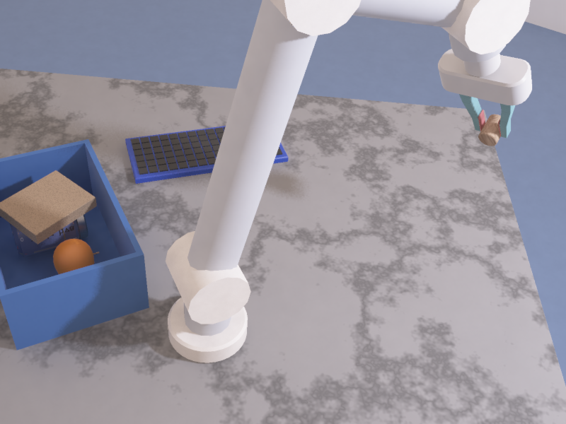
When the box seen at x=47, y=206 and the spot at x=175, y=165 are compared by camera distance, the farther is the spot at x=175, y=165.
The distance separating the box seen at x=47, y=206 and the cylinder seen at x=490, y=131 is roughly 69 cm.
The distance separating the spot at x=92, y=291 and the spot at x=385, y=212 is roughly 56 cm.
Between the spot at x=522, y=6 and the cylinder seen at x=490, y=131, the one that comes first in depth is the spot at x=522, y=6.
